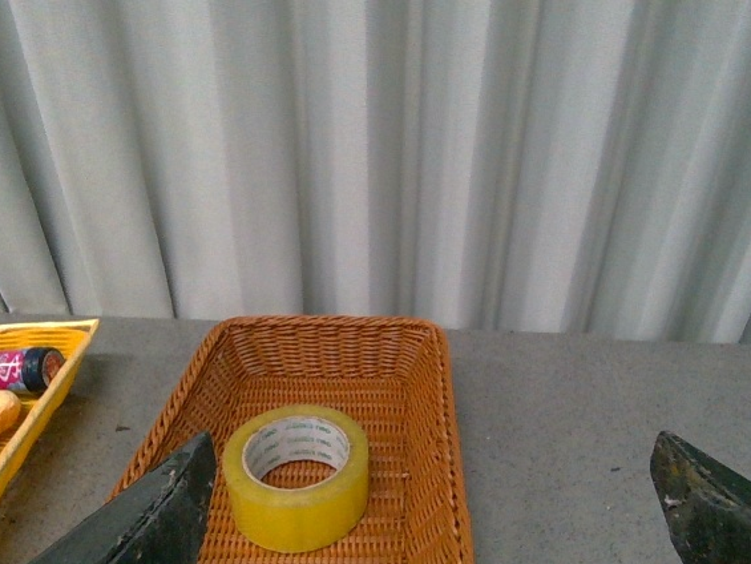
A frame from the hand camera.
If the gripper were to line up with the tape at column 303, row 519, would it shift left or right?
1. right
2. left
2
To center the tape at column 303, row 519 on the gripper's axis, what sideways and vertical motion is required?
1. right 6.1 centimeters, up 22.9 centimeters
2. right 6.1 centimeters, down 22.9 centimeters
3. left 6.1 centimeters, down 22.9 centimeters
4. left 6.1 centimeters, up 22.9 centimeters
3
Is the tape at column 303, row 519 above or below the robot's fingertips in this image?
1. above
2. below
2
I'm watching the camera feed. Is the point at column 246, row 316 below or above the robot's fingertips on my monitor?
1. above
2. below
1
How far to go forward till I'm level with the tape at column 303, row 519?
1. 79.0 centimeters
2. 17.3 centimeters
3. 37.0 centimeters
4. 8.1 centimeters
2
